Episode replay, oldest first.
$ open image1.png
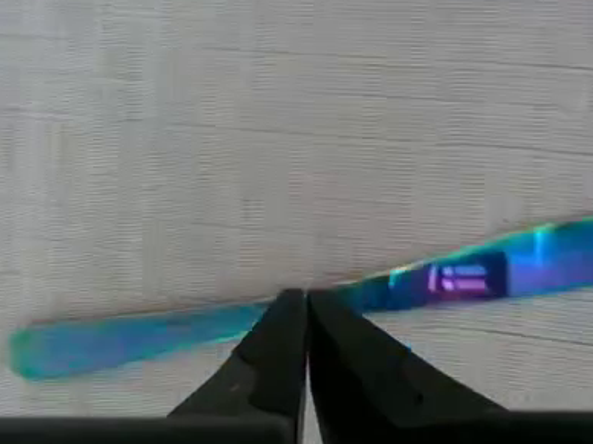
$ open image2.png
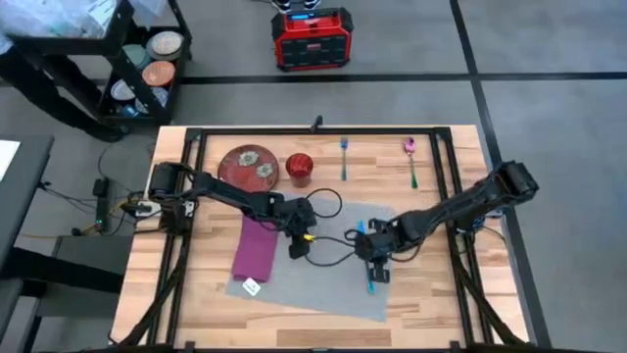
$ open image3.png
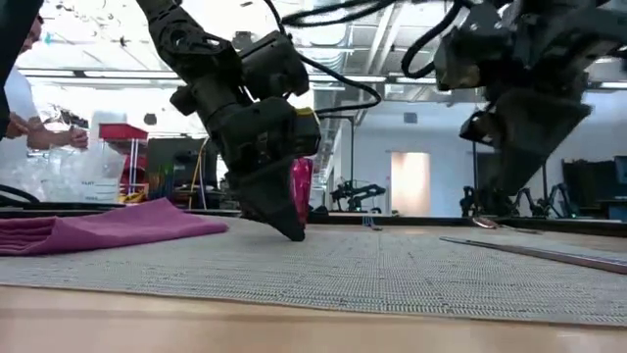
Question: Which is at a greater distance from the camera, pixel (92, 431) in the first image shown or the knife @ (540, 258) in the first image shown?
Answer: The knife @ (540, 258) in the first image shown.

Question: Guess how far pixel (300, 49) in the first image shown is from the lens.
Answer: 15.4 centimetres.

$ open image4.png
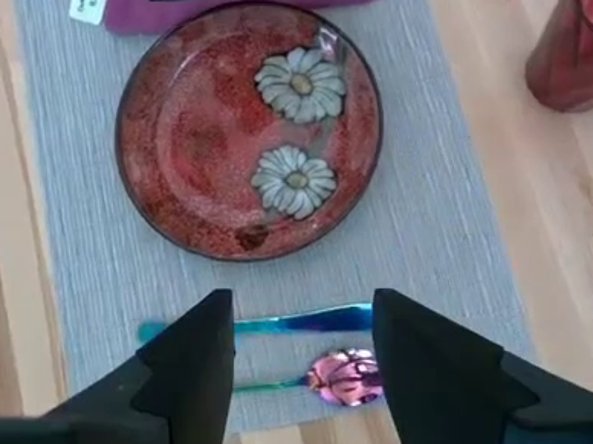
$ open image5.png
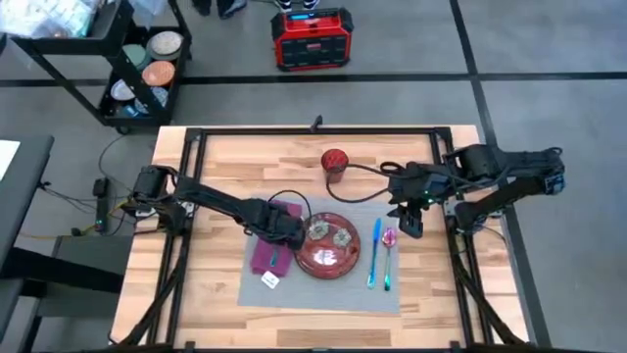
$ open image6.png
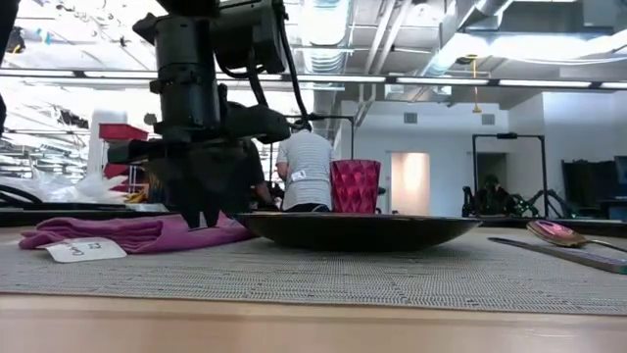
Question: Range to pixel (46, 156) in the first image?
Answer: 16.0 centimetres.

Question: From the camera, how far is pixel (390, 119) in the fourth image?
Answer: 40.7 centimetres.

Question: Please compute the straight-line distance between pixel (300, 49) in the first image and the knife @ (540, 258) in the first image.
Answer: 9.6 centimetres.

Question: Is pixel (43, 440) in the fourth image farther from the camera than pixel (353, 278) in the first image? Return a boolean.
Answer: False

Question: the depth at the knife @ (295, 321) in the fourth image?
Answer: 38.7 centimetres.

